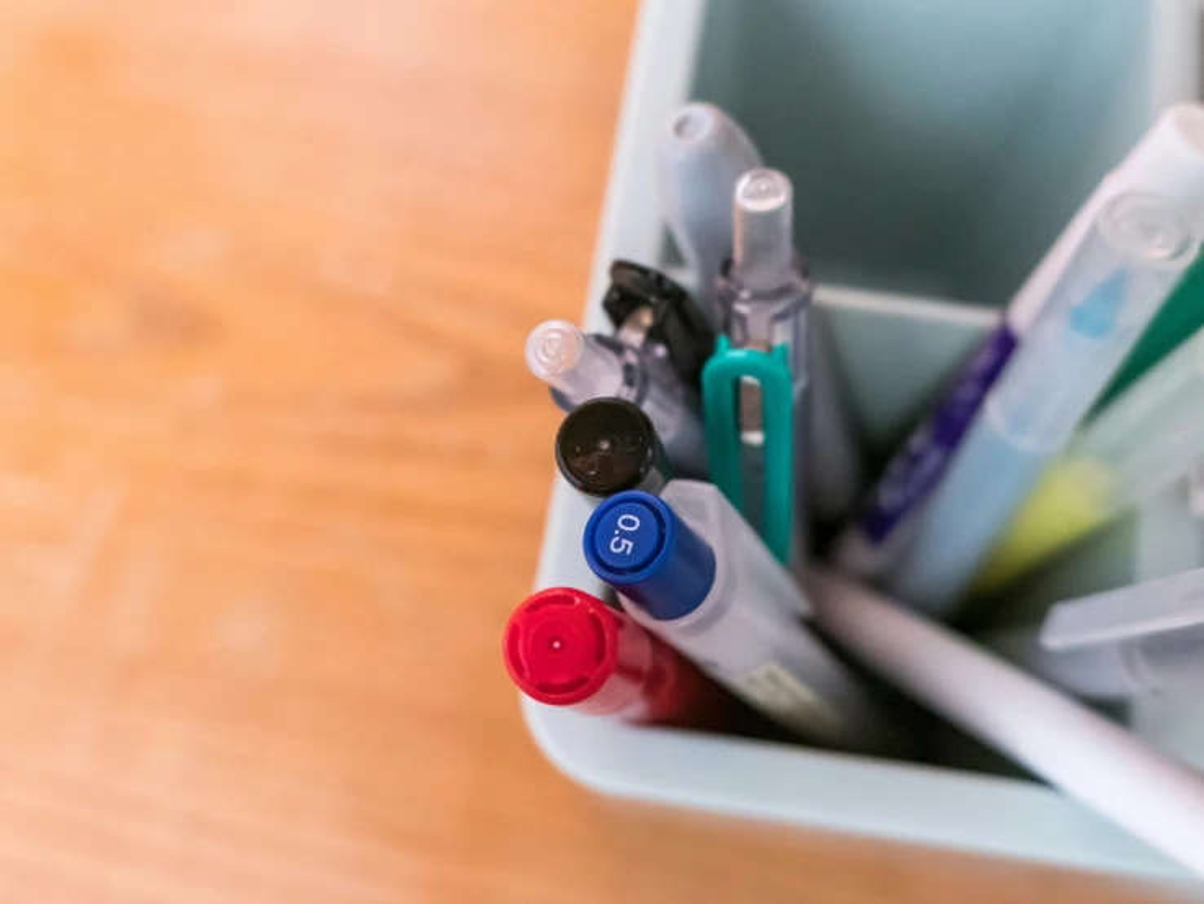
the red pen cap seen at (604, 663) or the teal pen clip seen at (774, 428) farther away: The teal pen clip
object width the pen seen at (1044, 394): 11 mm
object width the blue pen cap seen at (650, 555): 10 mm
the teal pen clip seen at (774, 428) → the blue pen cap seen at (650, 555) length: 37 mm
more distant of the blue pen cap seen at (650, 555) / the pen seen at (1044, 394): The pen
